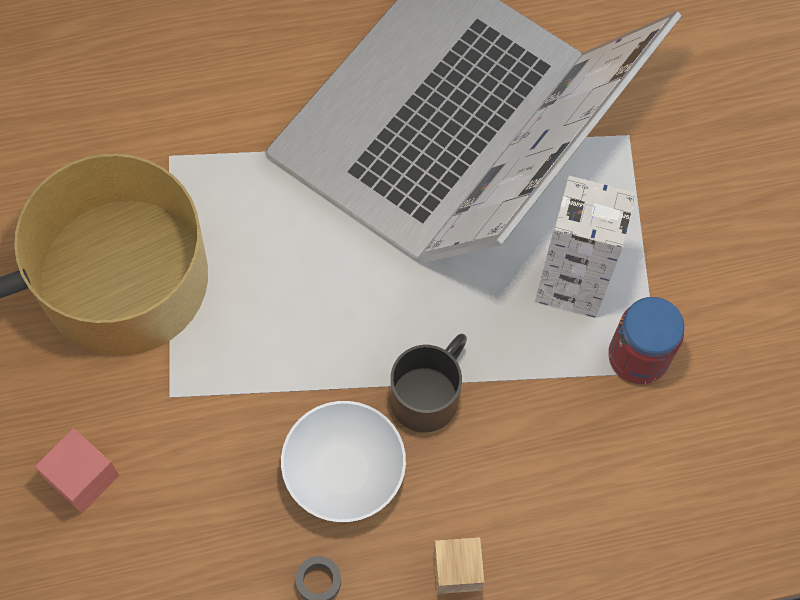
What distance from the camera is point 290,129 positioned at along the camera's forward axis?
178.0cm

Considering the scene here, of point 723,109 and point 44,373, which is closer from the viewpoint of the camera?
point 44,373

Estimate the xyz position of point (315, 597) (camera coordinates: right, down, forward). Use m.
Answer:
(-0.089, 0.314, 1.575)

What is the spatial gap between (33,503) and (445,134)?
0.637 m

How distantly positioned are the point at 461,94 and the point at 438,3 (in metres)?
0.131

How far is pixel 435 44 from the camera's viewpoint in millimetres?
1825

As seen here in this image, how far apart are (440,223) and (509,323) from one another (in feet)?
0.470

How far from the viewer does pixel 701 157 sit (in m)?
1.790

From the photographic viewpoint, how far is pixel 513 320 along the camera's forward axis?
67.28 inches

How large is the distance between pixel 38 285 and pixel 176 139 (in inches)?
9.71

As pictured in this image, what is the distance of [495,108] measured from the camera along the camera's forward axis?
70.60 inches

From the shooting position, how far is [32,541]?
161.1 cm

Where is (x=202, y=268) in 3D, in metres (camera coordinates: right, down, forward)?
(-0.220, -0.035, 1.664)

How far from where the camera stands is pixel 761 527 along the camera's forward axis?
1.628 m

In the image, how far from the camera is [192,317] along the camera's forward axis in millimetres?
1699

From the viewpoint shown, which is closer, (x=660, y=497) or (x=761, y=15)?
(x=660, y=497)
